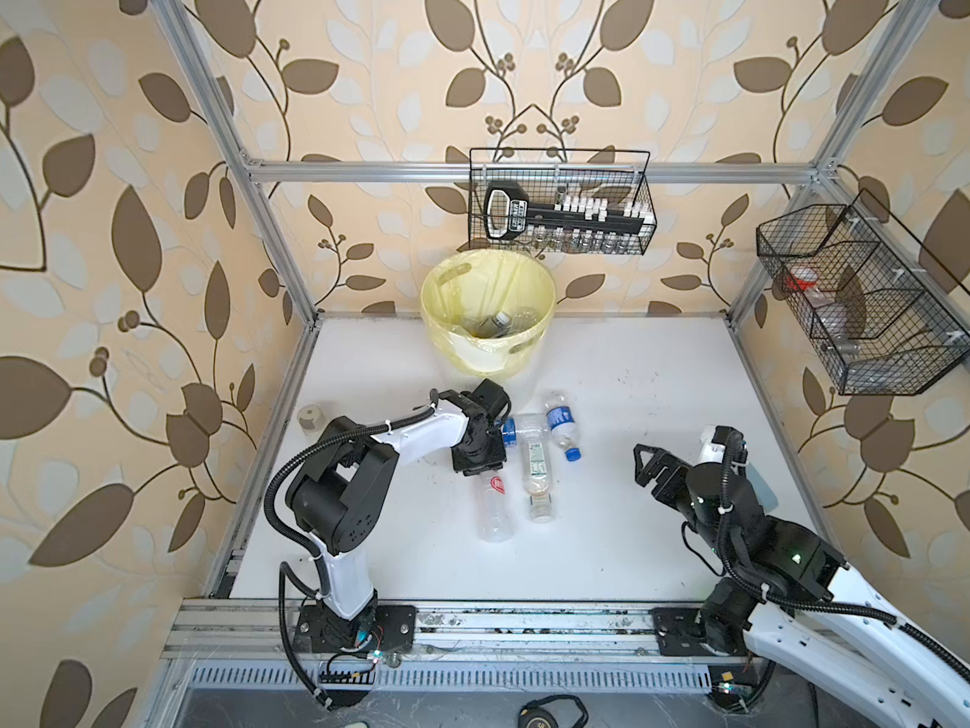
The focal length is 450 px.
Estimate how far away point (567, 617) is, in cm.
77.3
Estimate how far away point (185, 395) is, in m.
0.784
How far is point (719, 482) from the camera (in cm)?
53.9
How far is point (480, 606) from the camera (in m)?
0.781
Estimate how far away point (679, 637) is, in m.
0.733
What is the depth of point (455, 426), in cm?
64.4
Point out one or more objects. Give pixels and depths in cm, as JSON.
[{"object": "small bottle blue cap", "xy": [561, 421], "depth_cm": 95.5}]
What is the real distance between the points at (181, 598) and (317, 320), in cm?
71.3
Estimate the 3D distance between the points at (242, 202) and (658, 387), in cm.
103.6
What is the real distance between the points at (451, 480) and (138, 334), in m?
0.593
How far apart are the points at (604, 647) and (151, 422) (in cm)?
82.7
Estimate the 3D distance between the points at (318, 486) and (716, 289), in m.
1.101
